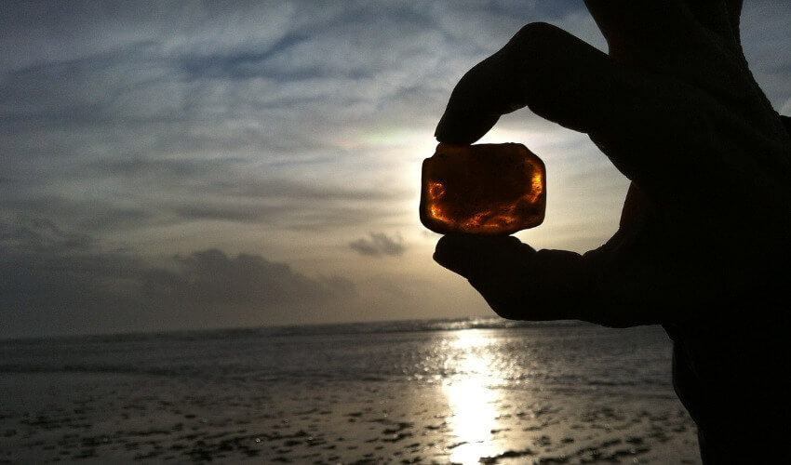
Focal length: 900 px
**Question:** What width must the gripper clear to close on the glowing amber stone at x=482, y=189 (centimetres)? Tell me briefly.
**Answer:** The physical width of the glowing amber stone at x=482, y=189 comes out to 4.0 cm.

